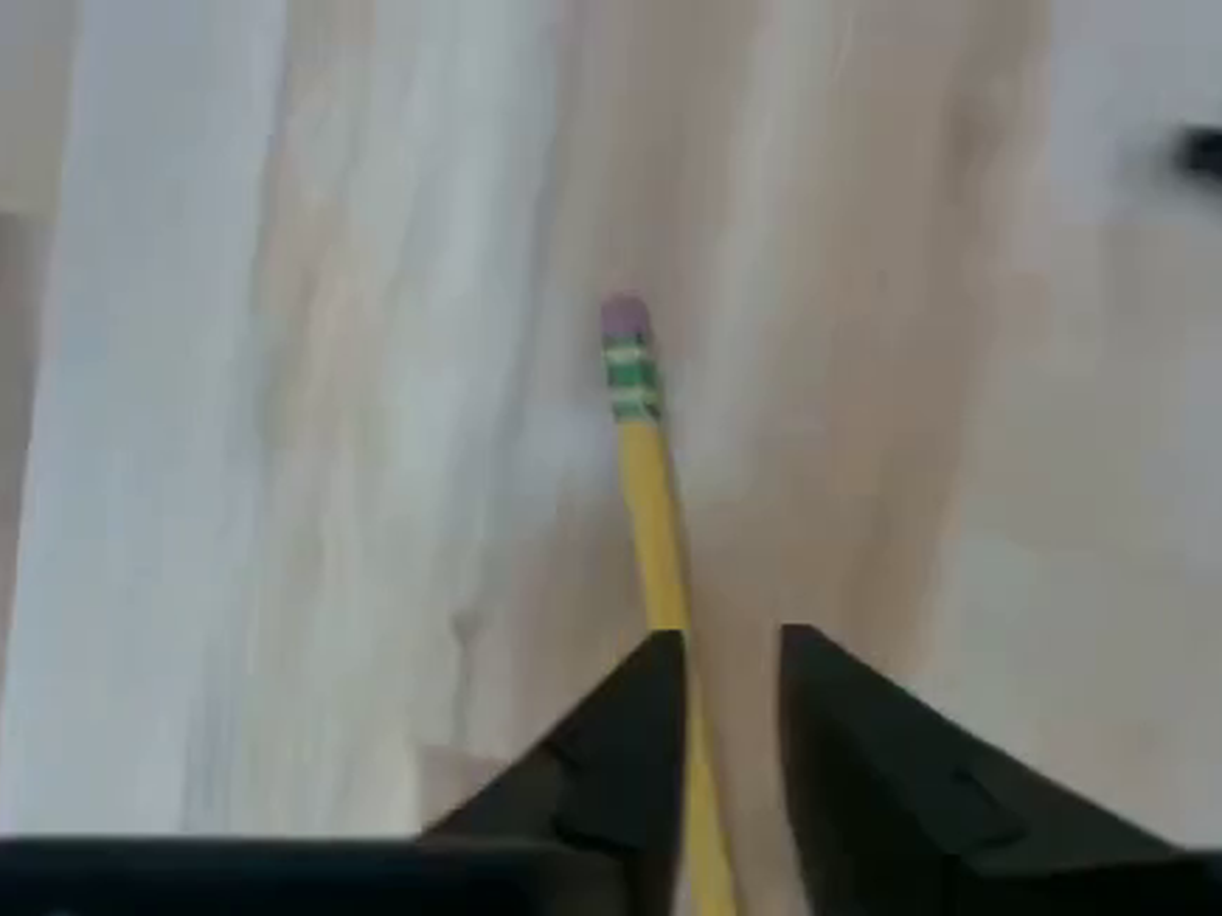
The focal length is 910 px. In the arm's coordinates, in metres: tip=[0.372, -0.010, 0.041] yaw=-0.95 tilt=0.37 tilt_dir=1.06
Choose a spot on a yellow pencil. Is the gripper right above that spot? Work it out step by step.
Yellow pencil: at (647, 493)
Spot straight below the gripper: (759, 621)
Gap right in the image ≈ -0.019 m
Gap up in the image ≈ 0.022 m
Image right, in the arm's axes = (cos(yaw), sin(yaw)) = (cos(-0.95), sin(-0.95)) = (0.582, -0.813)
Image up, in the arm's axes = (-sin(yaw), cos(yaw)) = (0.813, 0.582)
Move = gap right * image right + gap up * image up = -0.019 * (0.582, -0.813) + 0.022 * (0.813, 0.582) = (0.007, 0.028) m
New position = tip + move = (0.372, -0.010) + (0.007, 0.028) = (0.379, 0.018) m
Distance to move = sqrt(0.007^2 + 0.028^2) = 0.029 m
Lined up (within 0.02 m)? 0.029 >= 0.02, so no
